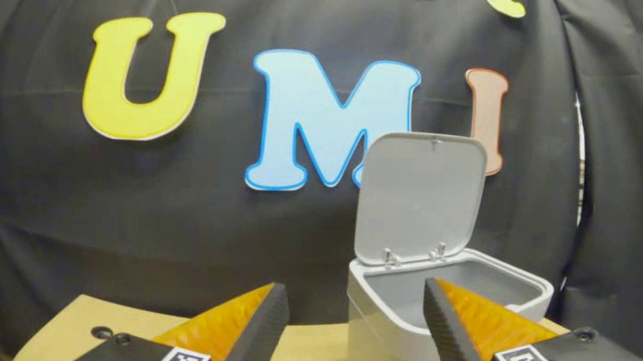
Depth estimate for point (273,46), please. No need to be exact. 58 cm
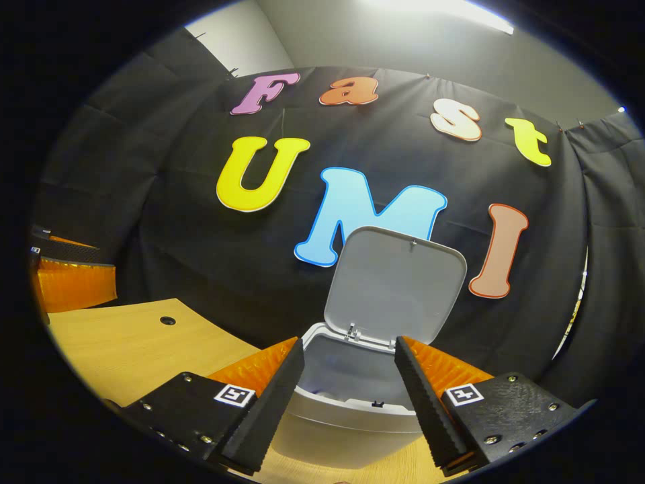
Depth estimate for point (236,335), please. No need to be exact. 60 cm
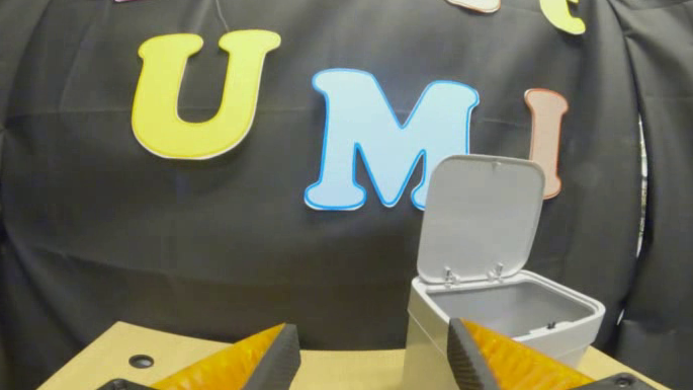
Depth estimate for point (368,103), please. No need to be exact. 66 cm
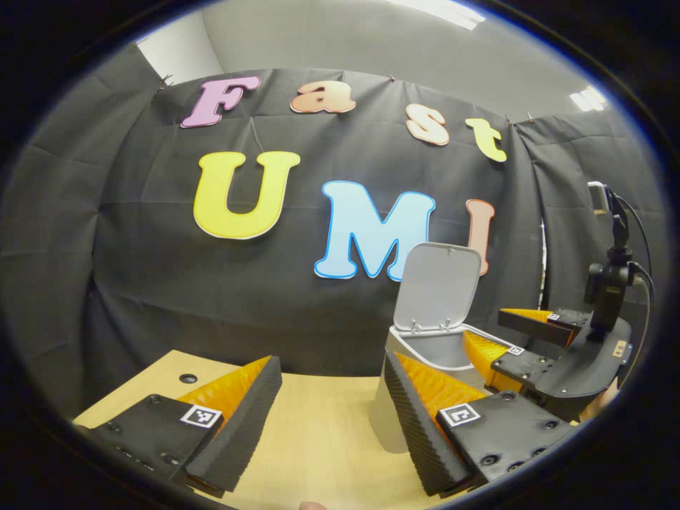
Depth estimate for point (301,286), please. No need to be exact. 66 cm
